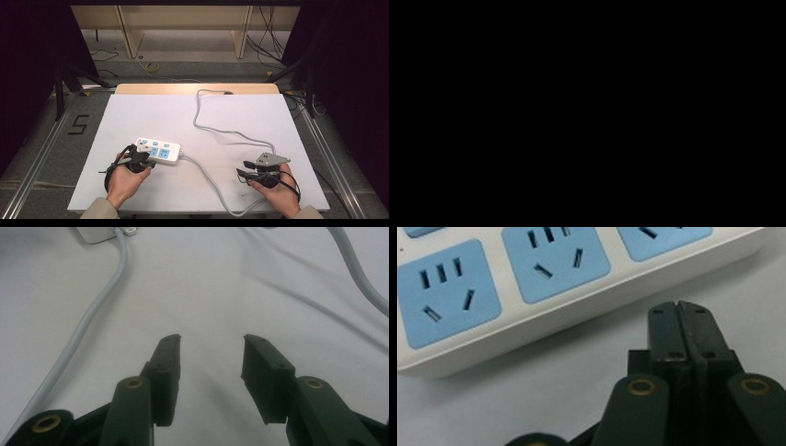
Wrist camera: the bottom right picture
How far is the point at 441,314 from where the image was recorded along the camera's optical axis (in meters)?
0.14

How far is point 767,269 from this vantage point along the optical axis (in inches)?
5.87

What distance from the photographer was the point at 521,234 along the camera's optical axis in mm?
137

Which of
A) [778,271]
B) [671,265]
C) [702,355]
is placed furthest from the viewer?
[778,271]

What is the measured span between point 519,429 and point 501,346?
35 millimetres

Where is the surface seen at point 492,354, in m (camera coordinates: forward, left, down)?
(0.148, 0.039, 0.007)

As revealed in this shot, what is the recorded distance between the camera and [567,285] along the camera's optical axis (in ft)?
0.42

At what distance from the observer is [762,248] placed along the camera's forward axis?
0.497ft

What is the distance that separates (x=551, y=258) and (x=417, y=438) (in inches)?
3.63

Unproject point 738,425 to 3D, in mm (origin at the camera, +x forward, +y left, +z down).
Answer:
(64, -28, 17)

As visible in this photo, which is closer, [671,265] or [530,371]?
[671,265]

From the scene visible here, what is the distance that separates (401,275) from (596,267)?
0.07m

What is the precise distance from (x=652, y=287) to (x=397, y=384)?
11.5 centimetres

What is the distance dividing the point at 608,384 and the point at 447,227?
0.09 metres

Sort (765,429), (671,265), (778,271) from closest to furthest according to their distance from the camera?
(765,429)
(671,265)
(778,271)

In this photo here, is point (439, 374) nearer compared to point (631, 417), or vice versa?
point (631, 417)

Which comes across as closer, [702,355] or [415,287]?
[702,355]

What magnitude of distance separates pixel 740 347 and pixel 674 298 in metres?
0.04

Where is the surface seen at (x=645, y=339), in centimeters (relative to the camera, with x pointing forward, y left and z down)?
(15.1, -2.4, 0.1)

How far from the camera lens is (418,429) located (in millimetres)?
158

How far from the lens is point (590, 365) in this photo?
152 mm

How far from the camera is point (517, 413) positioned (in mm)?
153

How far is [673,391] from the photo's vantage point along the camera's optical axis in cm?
7.8
